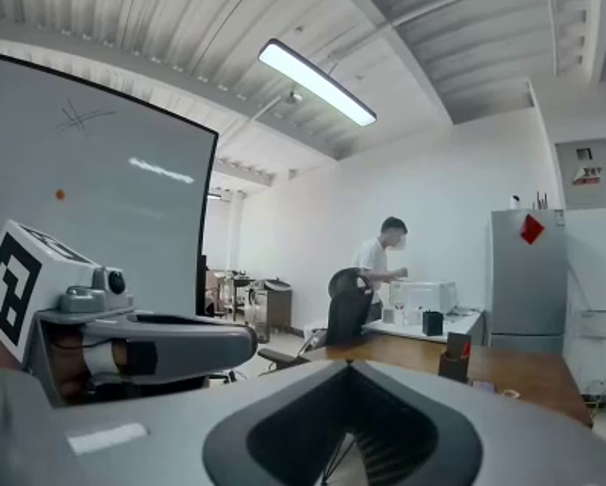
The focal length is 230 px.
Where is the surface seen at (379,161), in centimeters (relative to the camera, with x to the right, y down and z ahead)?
(94.7, -105.8, 272.8)

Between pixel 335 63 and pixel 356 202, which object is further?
pixel 356 202

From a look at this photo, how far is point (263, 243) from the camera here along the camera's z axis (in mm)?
4593

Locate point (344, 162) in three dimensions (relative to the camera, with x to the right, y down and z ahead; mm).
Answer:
(572, -1174, 3207)

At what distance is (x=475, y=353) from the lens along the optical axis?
0.762m

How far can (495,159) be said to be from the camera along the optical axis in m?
1.651

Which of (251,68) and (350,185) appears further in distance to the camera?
(350,185)

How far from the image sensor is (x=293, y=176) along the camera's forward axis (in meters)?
4.107

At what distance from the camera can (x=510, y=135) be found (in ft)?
5.023

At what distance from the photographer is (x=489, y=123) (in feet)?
5.587

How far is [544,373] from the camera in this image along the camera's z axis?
45.4cm

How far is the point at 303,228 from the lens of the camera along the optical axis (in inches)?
145.38

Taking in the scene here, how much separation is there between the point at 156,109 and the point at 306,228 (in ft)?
9.544

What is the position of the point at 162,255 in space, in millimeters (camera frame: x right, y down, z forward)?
(-567, 50, 890)

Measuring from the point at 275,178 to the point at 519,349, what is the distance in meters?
4.554

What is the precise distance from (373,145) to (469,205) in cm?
166.1

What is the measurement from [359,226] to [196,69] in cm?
255.7

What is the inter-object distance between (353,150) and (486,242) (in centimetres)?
223.8

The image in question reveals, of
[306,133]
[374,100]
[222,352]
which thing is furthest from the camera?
[306,133]

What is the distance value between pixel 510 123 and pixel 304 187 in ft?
9.926

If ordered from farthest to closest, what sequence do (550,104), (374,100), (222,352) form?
(374,100)
(550,104)
(222,352)

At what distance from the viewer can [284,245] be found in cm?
402.9

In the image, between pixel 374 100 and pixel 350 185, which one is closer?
pixel 374 100
